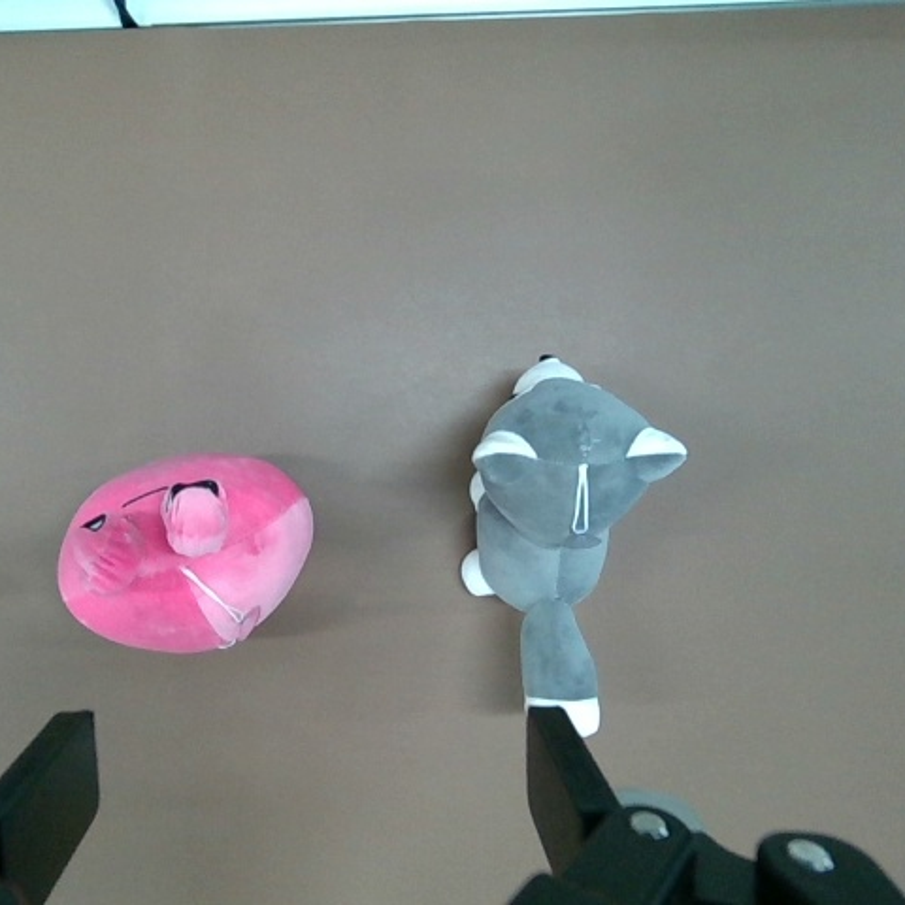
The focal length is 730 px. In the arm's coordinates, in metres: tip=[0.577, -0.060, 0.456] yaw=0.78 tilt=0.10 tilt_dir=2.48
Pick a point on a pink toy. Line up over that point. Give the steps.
Pink toy: at (181, 551)
Spot straight below the gripper: (351, 517)
Gap right in the picture ≈ -0.101 m
Gap up in the picture ≈ -0.003 m
Picture right, in the arm's axes = (cos(yaw), sin(yaw)) = (cos(0.78), sin(0.78)) = (0.711, 0.703)
Picture up, in the arm's axes = (-sin(yaw), cos(yaw)) = (-0.703, 0.711)
Move = gap right × picture right + gap up × picture up = -0.101 × (0.711, 0.703) + (-0.003) × (-0.703, 0.711) = (-0.070, -0.073) m
Goal = tip + move = (0.577, -0.060) + (-0.070, -0.073) = (0.507, -0.133) m
Length of the move = √((-0.070)² + (-0.073)²) = 0.101 m
Already lined up (within 0.02 m)? 0.101 ≥ 0.02, so no
